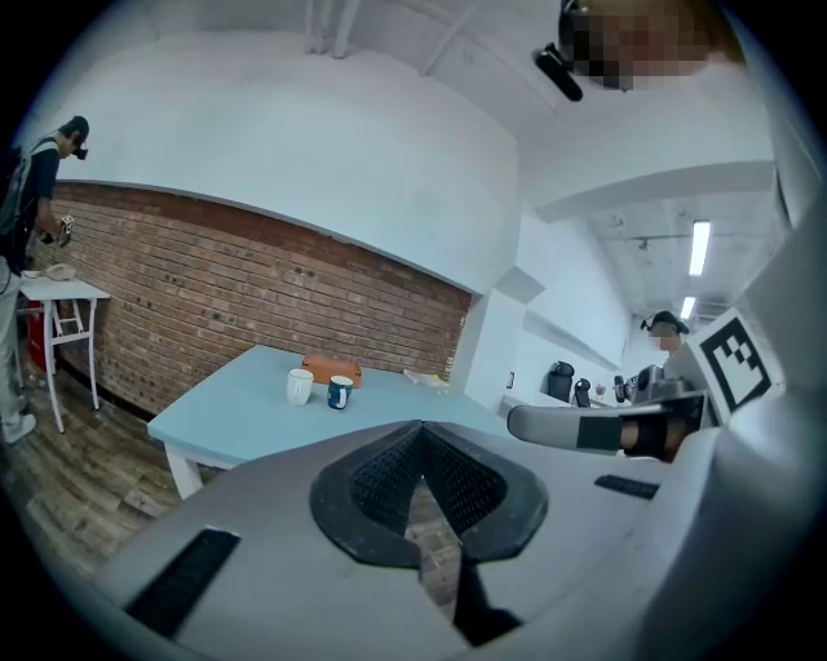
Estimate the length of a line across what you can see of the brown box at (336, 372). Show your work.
True span ≈ 23.3 cm
Endpoints: (302, 366), (361, 377)
Apparent span = √((361 − 302)² + (377 − 366)²) = 60 px
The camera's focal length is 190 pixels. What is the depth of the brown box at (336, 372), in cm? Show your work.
Distance = focal length × true span / apparent span = 190 × 23.3 / 60 = 73.8 cm
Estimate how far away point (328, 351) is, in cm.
103.7
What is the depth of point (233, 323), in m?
0.806
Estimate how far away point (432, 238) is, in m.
1.064
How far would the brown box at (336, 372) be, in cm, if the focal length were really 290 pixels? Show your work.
Distance = focal length × true span / apparent span = 290 × 23.3 / 60 = 112.6 cm
